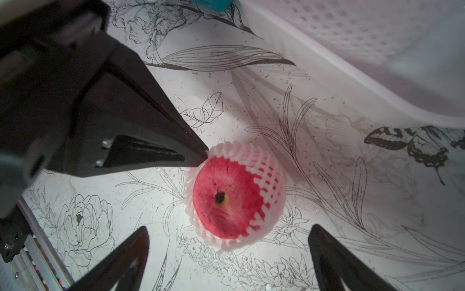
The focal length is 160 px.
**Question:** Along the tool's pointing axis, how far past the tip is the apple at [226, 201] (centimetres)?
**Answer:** Roughly 2.6 centimetres.

